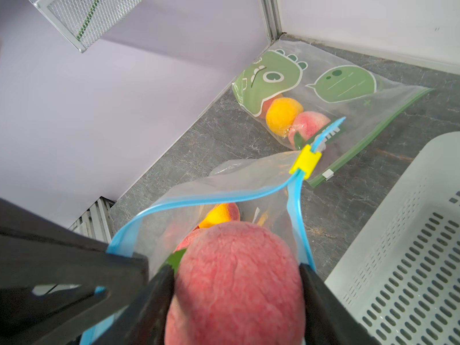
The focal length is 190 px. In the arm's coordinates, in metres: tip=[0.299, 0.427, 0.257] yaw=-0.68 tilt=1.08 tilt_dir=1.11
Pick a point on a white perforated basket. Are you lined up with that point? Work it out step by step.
White perforated basket: pixel (418, 278)
Spot straight below the gripper: (234, 277)
Error right in the picture ≈ 0.149 m
Error up in the picture ≈ 0.015 m
Picture right, in the arm's axes = (cos(yaw), sin(yaw)) = (cos(-0.68), sin(-0.68)) = (0.778, -0.629)
Picture up, in the arm's axes = (-sin(yaw), cos(yaw)) = (0.629, 0.778)
Move = error right * picture right + error up * picture up = 0.149 * (0.778, -0.629) + 0.015 * (0.629, 0.778) = (0.125, -0.082) m
Goal = tip + move = (0.299, 0.427) + (0.125, -0.082) = (0.424, 0.345) m
Length of the move = sqrt(0.125^2 + (-0.082)^2) = 0.149 m
Lined up (within 0.02 m)? 0.149 >= 0.02, so no
